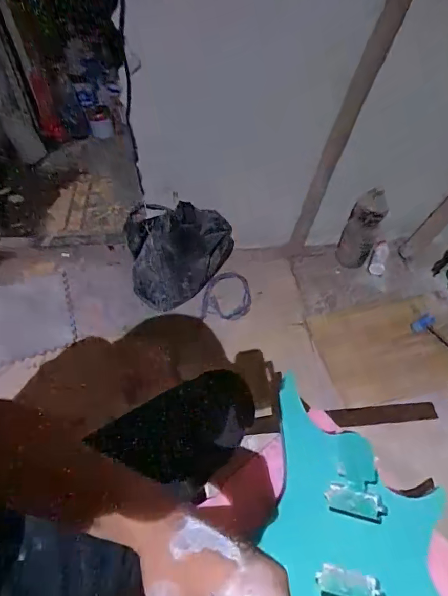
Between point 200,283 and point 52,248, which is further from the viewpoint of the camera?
point 52,248

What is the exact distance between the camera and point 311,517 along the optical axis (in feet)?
1.847

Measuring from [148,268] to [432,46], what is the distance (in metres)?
0.906

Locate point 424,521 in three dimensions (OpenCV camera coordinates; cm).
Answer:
(27.0, 30.1, 54.6)

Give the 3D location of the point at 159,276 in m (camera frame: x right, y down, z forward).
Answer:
(-0.196, -0.066, 1.230)

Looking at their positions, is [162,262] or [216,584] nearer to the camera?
[216,584]

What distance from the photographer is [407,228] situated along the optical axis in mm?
1418

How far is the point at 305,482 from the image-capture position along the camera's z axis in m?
0.584

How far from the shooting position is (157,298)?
1.261 metres

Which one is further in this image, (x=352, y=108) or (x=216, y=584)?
(x=352, y=108)

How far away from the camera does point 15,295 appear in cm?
125.6

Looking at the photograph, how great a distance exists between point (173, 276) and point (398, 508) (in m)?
0.852

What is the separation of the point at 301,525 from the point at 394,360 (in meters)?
0.782

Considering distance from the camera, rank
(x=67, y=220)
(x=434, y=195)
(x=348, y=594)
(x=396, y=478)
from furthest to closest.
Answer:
(x=67, y=220) → (x=434, y=195) → (x=396, y=478) → (x=348, y=594)

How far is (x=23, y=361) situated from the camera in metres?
1.203

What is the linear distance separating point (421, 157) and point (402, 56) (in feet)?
1.235

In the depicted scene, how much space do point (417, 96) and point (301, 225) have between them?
0.520m

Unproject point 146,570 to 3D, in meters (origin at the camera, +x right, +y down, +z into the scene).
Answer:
(-0.046, 0.161, 0.239)

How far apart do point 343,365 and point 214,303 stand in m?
0.444

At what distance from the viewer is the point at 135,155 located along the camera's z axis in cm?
116.7

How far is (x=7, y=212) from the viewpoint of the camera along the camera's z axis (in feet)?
4.724

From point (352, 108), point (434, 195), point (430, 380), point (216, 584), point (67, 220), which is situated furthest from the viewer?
point (67, 220)

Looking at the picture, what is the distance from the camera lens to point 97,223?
1.423 metres
